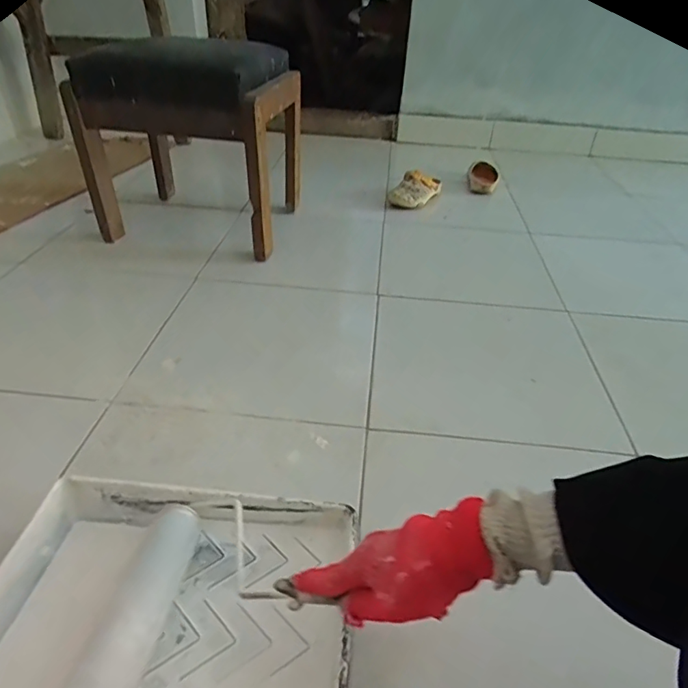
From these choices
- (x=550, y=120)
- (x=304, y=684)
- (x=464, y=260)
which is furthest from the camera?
(x=550, y=120)

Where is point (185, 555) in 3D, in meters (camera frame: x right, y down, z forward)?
(-0.175, 0.233, 0.557)

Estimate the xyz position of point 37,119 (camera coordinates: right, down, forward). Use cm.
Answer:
(-114.8, -84.1, 189.1)

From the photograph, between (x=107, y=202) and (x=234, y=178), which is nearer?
(x=107, y=202)

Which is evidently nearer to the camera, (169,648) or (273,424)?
(169,648)

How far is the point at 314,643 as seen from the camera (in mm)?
477

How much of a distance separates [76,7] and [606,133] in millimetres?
2080

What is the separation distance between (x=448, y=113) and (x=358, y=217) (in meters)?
0.880

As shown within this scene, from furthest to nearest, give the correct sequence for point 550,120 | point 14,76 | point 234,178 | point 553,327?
point 550,120, point 14,76, point 234,178, point 553,327

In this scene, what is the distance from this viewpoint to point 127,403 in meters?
0.786

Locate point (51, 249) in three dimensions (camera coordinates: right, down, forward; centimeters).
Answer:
(-67.4, -21.8, 116.5)

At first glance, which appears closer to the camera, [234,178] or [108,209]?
[108,209]

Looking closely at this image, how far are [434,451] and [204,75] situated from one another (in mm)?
822

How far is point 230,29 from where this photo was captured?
2086 mm

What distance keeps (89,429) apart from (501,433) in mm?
688

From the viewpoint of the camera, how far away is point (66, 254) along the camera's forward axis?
1.183m

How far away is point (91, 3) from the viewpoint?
72.86 inches

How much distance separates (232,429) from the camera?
73.6 cm

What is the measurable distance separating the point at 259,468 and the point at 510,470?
35.4 centimetres

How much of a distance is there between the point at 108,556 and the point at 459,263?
3.700 feet

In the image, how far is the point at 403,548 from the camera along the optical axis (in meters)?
0.375

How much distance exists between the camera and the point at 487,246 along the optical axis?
4.308 ft

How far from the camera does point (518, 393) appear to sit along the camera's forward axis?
0.868 meters
